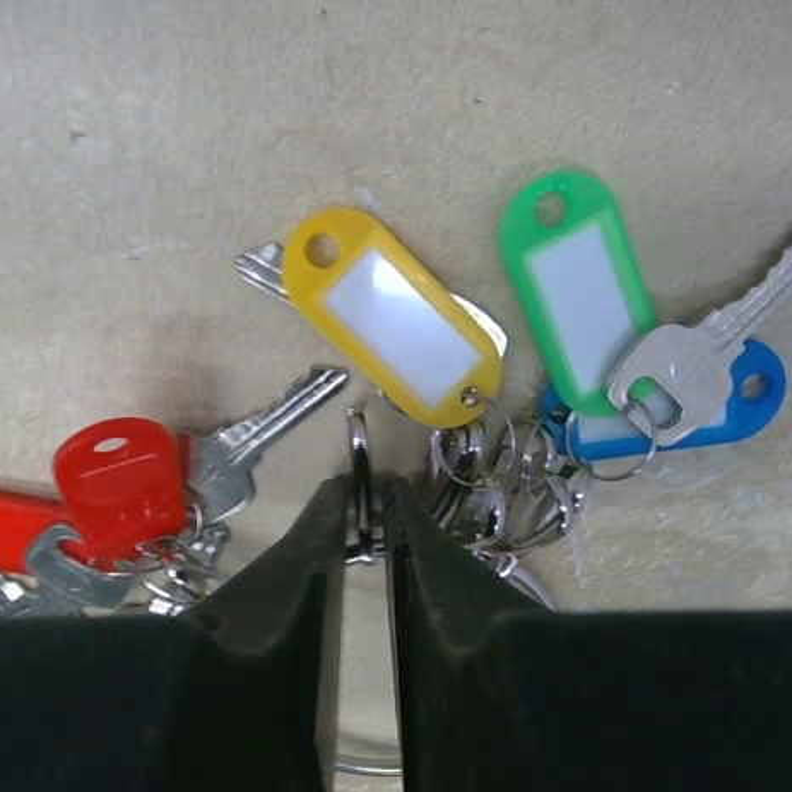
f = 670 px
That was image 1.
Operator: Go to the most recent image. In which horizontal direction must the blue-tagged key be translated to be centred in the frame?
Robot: Left
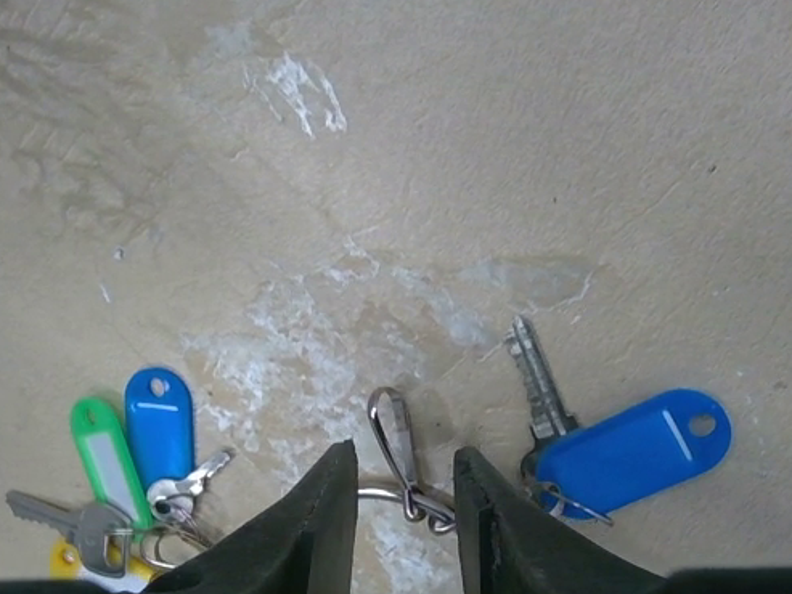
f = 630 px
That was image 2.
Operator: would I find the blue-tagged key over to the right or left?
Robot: Left
